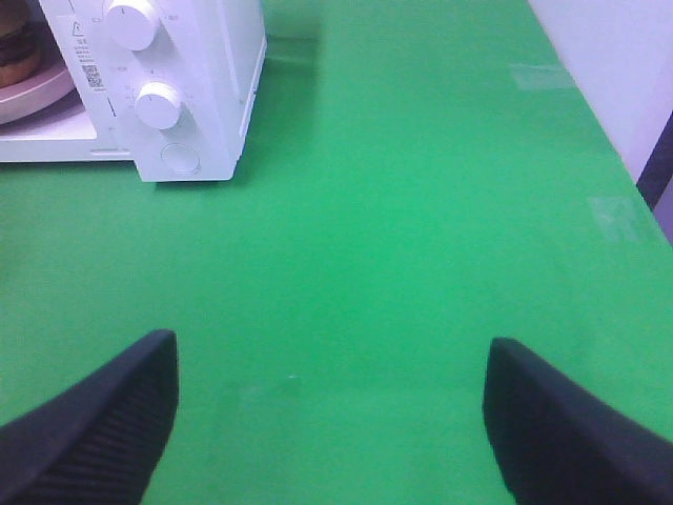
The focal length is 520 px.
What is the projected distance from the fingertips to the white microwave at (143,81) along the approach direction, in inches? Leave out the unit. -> 14.1
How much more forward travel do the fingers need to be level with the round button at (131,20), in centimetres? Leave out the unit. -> 32.3
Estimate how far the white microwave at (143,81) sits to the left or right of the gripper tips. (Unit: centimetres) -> left by 15.3
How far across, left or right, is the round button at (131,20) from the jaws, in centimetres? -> left by 14.4
